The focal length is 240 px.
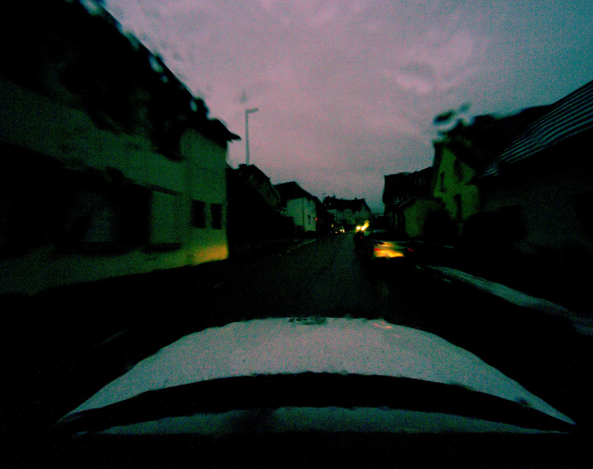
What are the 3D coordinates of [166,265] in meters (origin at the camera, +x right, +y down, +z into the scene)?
(-4.07, 0.95, 7.82)

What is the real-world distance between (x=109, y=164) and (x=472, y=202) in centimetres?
1595

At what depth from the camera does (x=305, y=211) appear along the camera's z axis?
3432cm

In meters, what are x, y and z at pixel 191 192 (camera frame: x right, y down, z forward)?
(-3.80, -1.49, 8.88)

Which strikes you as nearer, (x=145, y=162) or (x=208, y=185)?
(x=145, y=162)

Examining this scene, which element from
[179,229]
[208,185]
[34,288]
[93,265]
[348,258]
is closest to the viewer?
[34,288]

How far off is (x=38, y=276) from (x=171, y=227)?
11.7 feet

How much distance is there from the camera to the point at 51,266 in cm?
491

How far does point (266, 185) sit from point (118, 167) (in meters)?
27.0

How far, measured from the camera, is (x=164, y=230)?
25.3 ft

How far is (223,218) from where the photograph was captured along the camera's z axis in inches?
443

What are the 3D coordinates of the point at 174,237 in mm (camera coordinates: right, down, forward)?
(-4015, 98, 8166)

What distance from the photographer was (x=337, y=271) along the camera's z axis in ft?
27.7

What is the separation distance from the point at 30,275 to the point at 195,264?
476cm

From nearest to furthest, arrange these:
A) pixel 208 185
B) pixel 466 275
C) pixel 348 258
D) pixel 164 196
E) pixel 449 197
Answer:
1. pixel 466 275
2. pixel 164 196
3. pixel 208 185
4. pixel 348 258
5. pixel 449 197

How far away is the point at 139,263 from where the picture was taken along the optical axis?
6.83 metres

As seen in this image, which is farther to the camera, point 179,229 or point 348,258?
point 348,258

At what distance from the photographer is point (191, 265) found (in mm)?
8810

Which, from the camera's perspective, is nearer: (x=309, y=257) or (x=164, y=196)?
(x=164, y=196)

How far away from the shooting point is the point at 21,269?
4.47 m

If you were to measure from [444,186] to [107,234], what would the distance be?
21.1 m

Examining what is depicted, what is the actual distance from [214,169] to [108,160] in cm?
475

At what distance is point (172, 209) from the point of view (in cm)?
809
